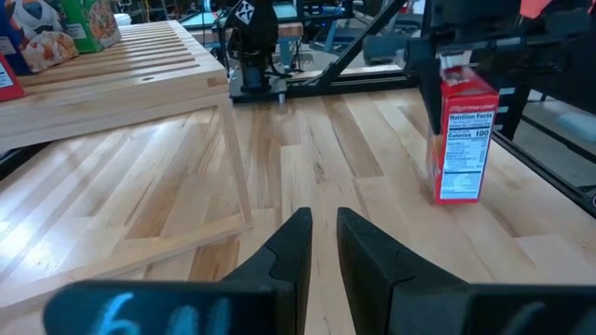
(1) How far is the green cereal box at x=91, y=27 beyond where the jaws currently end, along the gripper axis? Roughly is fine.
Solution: 24 centimeters
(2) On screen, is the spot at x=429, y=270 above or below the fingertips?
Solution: Below
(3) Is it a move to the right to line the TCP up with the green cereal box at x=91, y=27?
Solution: No
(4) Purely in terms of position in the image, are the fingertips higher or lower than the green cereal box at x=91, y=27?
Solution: Lower
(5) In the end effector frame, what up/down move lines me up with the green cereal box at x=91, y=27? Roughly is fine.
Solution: 9 centimeters up
